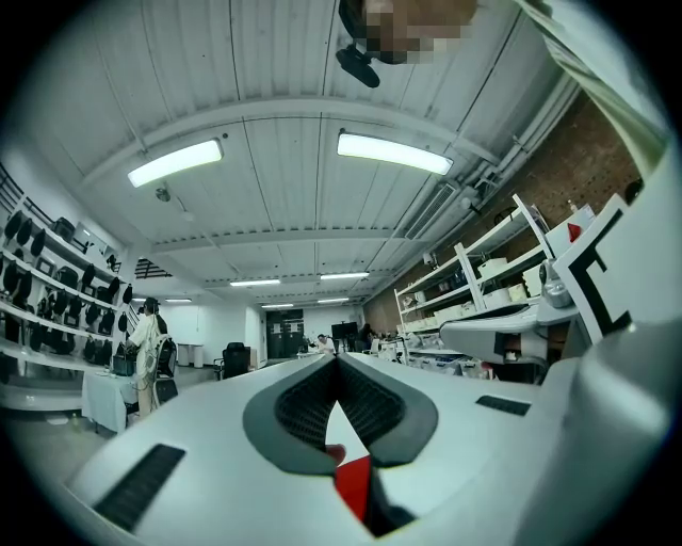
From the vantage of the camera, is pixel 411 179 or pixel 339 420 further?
pixel 411 179

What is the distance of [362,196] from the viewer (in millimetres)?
2027

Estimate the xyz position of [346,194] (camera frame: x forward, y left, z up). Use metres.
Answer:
(1.972, -0.128, 1.049)

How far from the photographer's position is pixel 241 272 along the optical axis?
3.60 m

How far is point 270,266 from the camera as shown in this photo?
11.410 feet

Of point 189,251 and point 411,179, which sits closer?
point 411,179

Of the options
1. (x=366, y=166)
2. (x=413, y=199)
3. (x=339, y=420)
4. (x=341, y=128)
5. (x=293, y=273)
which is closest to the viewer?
(x=339, y=420)

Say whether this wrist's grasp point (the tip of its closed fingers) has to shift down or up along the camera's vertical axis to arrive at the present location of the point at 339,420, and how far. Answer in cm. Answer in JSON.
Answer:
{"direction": "down", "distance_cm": 61.2}

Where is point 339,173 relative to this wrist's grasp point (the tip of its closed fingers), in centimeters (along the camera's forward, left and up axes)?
(156.8, -1.9, 122.8)

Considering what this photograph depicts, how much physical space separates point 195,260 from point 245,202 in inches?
88.29

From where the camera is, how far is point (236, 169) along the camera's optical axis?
1.43 m

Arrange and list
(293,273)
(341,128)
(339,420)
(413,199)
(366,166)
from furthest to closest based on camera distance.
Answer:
(293,273)
(413,199)
(366,166)
(341,128)
(339,420)

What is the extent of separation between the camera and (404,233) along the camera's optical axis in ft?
9.20

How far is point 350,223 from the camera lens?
2.50m

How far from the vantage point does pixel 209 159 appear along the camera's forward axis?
97.5 centimetres

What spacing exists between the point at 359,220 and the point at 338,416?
2.42 meters

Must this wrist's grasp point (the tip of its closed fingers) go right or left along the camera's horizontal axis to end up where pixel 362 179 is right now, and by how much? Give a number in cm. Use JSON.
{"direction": "right", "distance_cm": 30.5}

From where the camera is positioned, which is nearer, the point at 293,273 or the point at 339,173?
the point at 339,173

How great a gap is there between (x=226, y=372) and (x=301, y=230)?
288.2 centimetres

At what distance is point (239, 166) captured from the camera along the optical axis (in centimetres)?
141.2

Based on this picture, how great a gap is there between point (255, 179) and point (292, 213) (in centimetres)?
70.9

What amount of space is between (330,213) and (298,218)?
48.2 cm

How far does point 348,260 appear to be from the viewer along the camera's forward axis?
3565 mm

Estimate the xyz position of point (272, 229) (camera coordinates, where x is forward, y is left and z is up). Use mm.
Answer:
(2474, 1061, 734)

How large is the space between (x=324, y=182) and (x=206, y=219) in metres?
1.89

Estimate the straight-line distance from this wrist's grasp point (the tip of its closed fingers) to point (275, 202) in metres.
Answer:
2.27

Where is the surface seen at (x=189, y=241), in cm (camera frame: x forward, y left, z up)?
(237.8, 281.1, 62.9)
